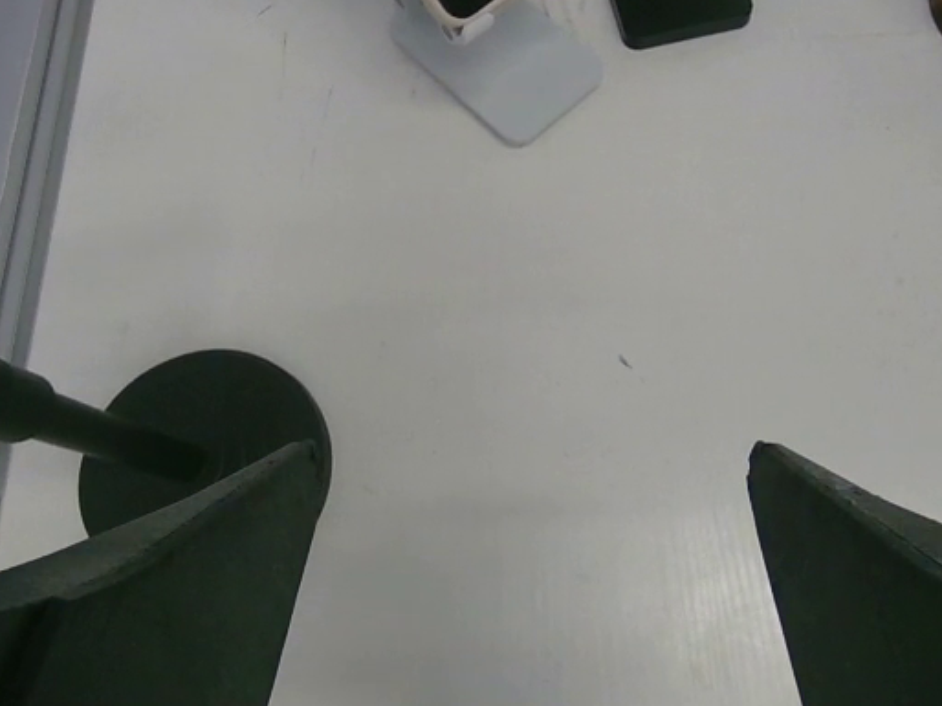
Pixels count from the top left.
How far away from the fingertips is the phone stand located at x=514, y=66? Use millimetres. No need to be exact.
Around 288 millimetres.
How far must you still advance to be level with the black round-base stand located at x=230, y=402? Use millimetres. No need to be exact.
Around 114 millimetres.
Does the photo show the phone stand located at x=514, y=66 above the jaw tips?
Yes.
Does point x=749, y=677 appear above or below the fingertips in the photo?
Below.
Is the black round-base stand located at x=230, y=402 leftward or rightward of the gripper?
Left.
